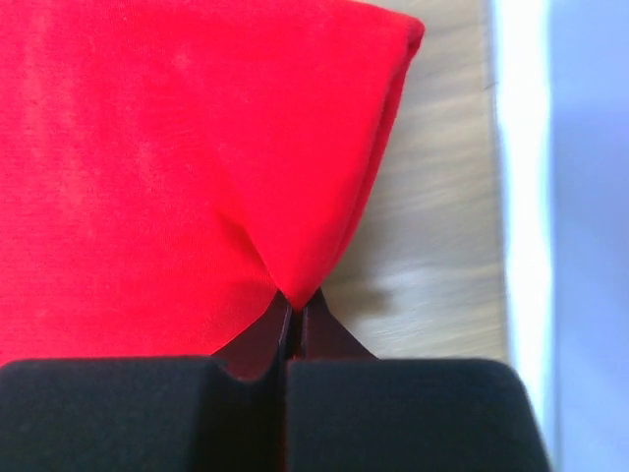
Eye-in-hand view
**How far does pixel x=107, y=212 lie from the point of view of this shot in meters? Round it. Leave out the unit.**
0.14

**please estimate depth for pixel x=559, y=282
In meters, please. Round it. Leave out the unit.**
0.15

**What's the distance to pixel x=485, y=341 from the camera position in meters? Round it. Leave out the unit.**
0.16

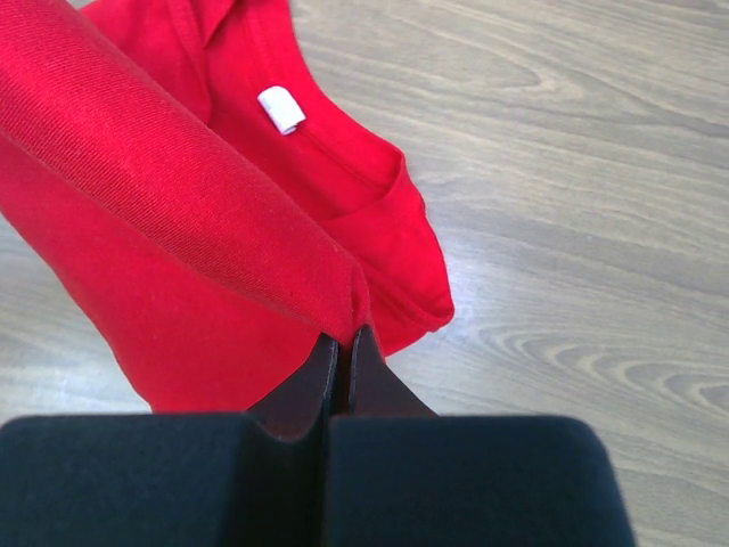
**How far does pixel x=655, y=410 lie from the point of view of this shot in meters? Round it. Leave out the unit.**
0.27

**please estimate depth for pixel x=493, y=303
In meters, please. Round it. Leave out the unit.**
0.27

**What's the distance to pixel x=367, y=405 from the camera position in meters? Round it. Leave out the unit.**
0.08

